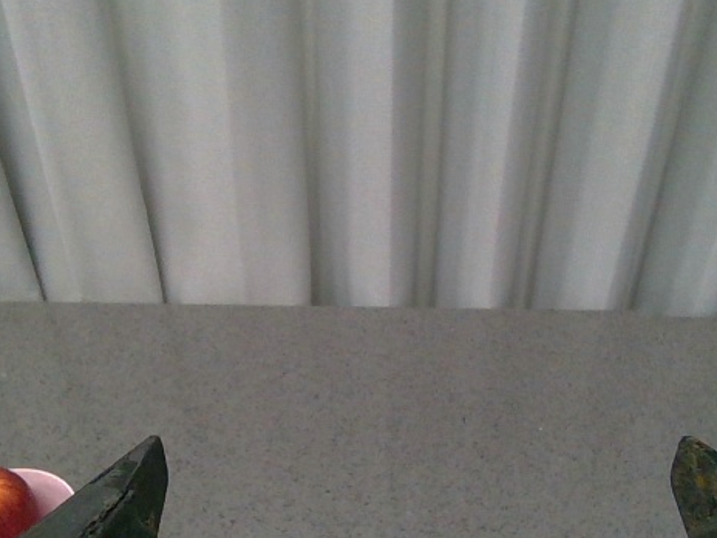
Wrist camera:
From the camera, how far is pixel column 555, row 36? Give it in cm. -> 62.5 cm
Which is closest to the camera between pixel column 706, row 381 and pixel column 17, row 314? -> pixel column 706, row 381
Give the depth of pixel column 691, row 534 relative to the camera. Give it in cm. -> 9.2 cm
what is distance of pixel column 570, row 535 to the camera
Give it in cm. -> 42.6 cm
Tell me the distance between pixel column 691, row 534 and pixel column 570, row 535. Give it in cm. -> 37.9 cm
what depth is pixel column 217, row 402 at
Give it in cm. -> 56.3 cm
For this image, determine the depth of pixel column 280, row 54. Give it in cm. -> 60.5 cm
